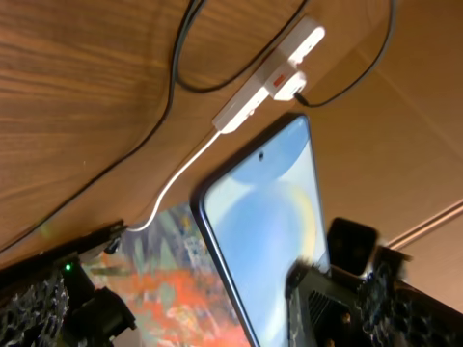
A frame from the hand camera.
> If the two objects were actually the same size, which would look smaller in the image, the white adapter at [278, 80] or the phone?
the white adapter
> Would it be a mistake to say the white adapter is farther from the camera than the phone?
no
